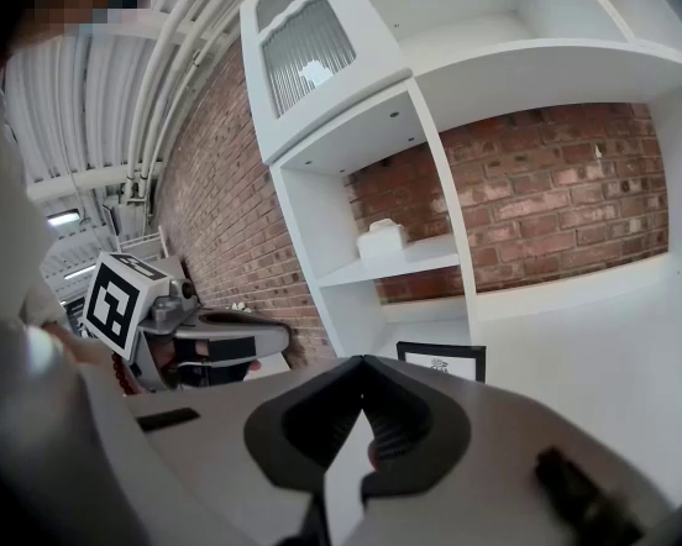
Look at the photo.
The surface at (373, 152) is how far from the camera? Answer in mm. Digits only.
363
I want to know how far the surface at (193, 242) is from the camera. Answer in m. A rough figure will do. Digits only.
1.49
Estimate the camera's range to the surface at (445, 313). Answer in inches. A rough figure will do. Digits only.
18
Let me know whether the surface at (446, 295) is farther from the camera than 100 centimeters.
no
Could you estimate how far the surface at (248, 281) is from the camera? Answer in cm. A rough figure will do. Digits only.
110
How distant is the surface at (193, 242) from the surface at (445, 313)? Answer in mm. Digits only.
1978
